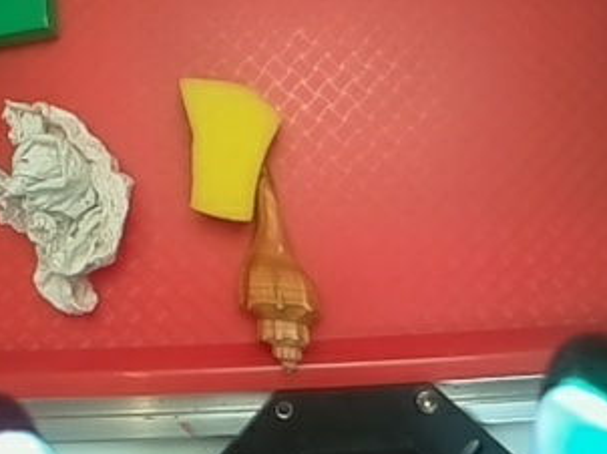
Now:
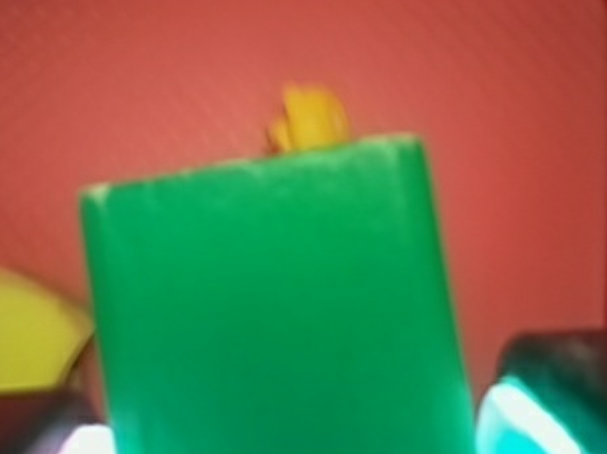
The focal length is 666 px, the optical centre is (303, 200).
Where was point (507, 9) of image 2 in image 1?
out of view
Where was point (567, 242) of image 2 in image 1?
out of view
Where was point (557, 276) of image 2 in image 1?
out of view
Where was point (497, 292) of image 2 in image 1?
out of view
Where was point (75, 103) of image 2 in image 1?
out of view
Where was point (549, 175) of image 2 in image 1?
out of view
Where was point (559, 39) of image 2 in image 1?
out of view
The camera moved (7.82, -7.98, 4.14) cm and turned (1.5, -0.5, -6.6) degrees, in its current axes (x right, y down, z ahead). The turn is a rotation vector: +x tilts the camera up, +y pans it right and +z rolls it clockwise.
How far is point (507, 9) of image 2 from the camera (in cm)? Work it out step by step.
Same point in image 1: out of view, so can't triangulate
Depth by eye ≈ 29.5 cm
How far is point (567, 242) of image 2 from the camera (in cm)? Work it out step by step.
Same point in image 1: out of view, so can't triangulate
Depth by eye ≈ 28.4 cm
